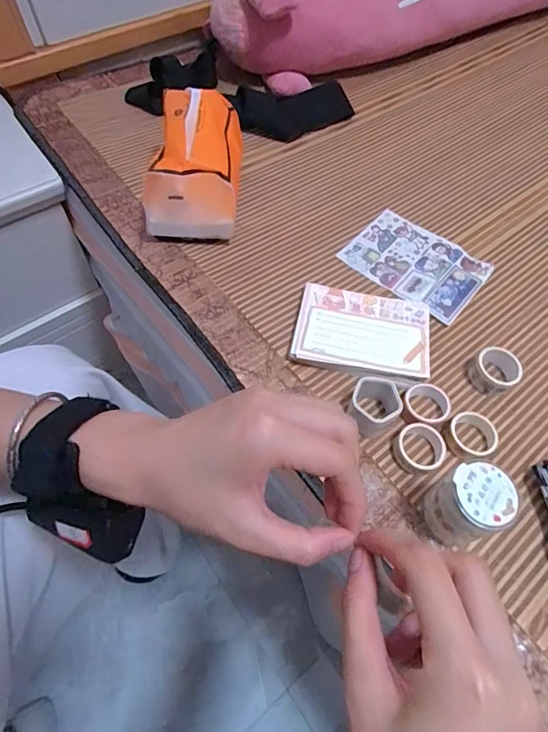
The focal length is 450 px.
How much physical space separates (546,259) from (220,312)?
1.203 ft

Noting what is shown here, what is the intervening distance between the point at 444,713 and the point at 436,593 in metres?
0.037

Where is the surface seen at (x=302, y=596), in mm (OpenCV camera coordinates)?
(45, 340, 727)

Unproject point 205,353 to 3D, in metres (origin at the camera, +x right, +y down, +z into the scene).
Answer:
(-0.062, -0.014, 0.412)

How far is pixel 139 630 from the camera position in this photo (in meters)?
0.722

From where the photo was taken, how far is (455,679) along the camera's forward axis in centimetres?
18.0

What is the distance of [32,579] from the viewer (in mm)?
383

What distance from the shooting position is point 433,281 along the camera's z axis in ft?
1.498

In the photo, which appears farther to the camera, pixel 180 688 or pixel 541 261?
pixel 180 688

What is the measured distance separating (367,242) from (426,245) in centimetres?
6.4

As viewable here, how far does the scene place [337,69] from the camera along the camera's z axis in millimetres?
647

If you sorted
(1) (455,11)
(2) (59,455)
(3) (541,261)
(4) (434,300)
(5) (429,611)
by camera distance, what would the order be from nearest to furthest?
1. (5) (429,611)
2. (2) (59,455)
3. (4) (434,300)
4. (3) (541,261)
5. (1) (455,11)

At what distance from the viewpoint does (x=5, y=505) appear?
325mm

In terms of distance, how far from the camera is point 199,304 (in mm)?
430

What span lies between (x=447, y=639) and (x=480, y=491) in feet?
0.413

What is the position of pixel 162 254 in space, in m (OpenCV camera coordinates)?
(-0.116, -0.119, 0.468)

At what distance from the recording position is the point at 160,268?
456mm

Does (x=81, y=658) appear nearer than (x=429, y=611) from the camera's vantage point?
No

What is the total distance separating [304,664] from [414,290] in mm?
561

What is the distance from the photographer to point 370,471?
1.176 ft

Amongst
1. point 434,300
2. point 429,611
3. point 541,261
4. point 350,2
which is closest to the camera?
point 429,611

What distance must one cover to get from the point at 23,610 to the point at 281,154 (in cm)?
54.6

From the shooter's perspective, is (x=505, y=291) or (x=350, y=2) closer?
(x=505, y=291)
